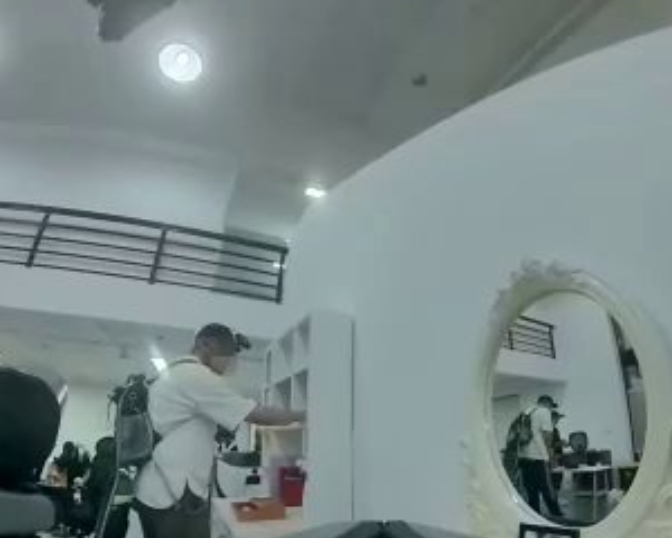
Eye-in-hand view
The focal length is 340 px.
**What depth would a depth sensor at the camera report for point <274, 297>? (in feet) Digits only.**
15

**Pick the nearer of point <198, 290> and point <171, 140>.**
point <198, 290>

**Between point <249, 232> and point <556, 90>, which is nearer the lens?**
point <556, 90>

**Estimate the camera's range to point <292, 81>. (in feet) Digits only.**
16

